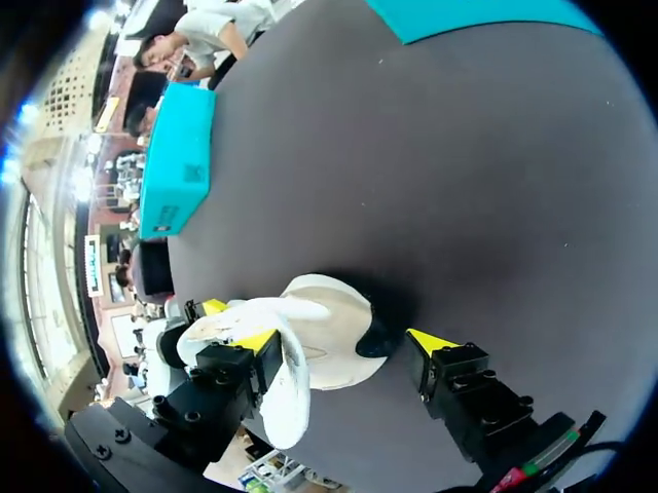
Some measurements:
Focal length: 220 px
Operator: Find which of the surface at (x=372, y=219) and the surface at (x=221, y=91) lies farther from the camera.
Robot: surface at (x=221, y=91)
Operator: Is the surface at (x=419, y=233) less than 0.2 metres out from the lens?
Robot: Yes
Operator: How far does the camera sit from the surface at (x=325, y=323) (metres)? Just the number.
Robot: 0.136
